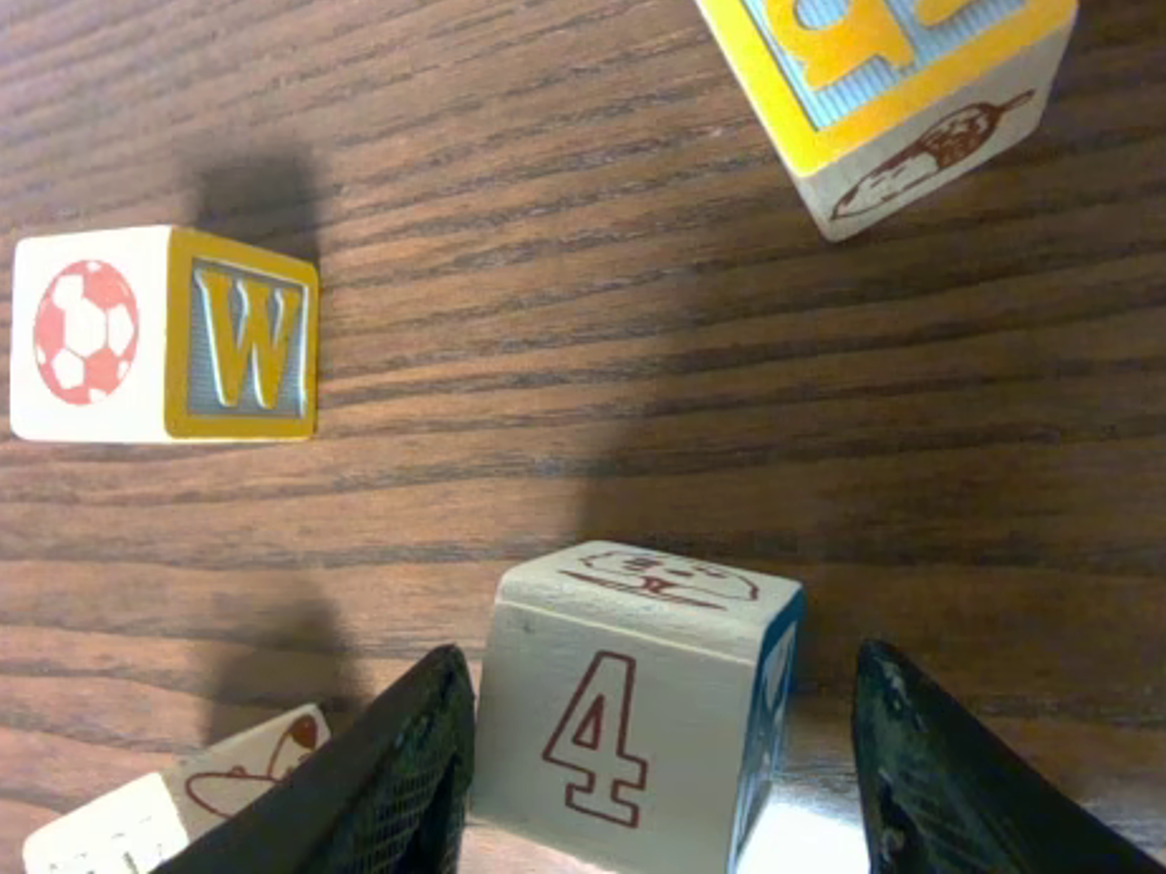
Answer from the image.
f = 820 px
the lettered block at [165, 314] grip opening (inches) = 1.1
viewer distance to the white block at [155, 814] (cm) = 10.7
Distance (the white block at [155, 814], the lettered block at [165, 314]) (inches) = 2.6
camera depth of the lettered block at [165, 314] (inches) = 4.3
